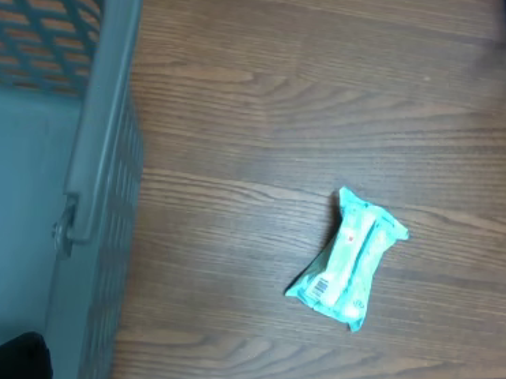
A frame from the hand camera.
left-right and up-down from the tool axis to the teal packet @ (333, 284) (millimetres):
right: 56; down: 196
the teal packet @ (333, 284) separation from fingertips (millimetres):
355
